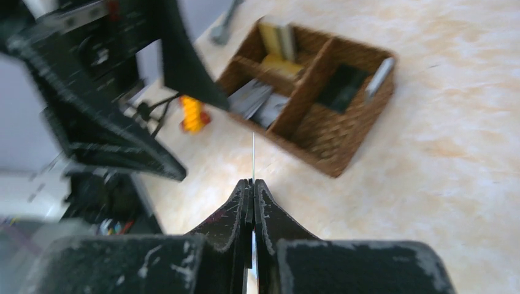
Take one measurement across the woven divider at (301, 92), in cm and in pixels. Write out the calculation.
Actual size ≈ 19.6 cm
Opposite edges: (273, 141), (335, 36)
Apparent size = sqrt((335 - 273)^2 + (141 - 36)^2) = 122 px
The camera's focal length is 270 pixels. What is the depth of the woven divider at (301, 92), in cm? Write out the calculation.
Distance from the camera = focal length * actual size / apparent size = 270 * 19.6 / 122 = 43.4 cm
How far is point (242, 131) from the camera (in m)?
0.521
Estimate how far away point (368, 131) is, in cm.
41.6
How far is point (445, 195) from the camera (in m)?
0.358
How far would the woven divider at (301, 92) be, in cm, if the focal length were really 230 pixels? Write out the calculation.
Distance from the camera = focal length * actual size / apparent size = 230 * 19.6 / 122 = 37.0 cm
